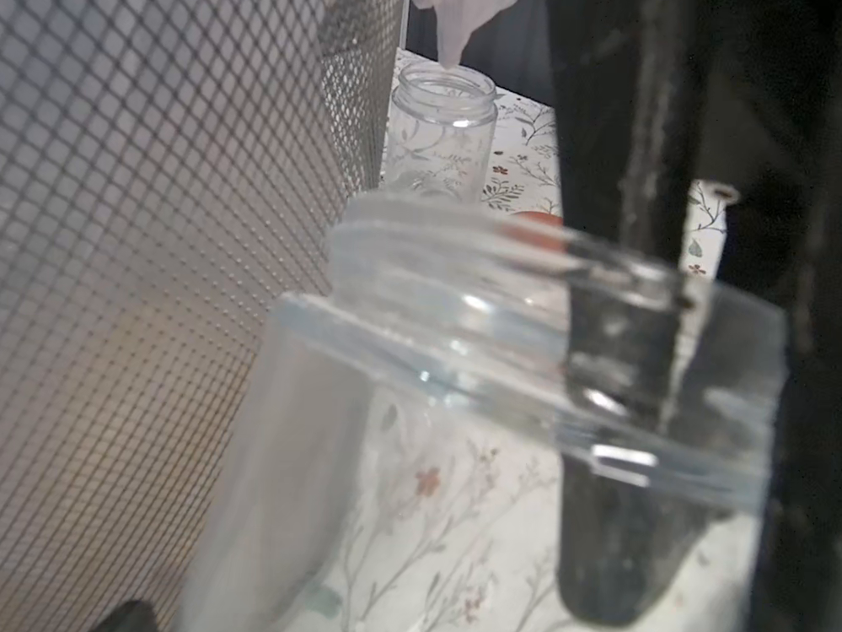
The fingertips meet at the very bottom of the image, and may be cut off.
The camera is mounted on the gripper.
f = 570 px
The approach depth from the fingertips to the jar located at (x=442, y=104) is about 39.6 centimetres.
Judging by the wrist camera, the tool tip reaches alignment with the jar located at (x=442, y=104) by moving up.
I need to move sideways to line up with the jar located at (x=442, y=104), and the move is 0.3 centimetres to the right.
